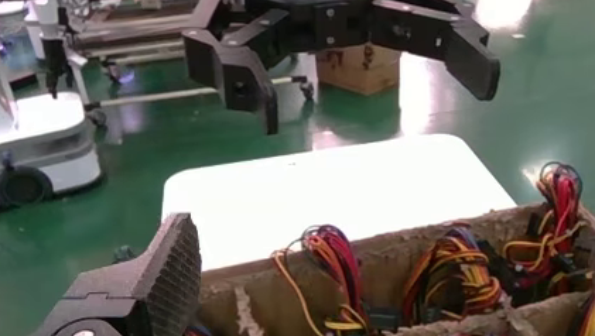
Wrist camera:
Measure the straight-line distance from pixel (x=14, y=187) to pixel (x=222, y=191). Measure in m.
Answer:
Straight line: 1.66 m.
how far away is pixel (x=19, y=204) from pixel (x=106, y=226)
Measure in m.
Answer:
Around 0.42 m, point to point.
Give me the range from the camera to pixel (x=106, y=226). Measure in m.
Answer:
Pixel (x=106, y=226) sits about 2.36 m away.
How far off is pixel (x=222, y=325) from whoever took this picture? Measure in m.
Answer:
Approximately 0.48 m.
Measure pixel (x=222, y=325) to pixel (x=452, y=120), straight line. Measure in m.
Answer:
My estimate is 2.51 m.
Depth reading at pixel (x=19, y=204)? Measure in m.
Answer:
The depth is 2.52 m.
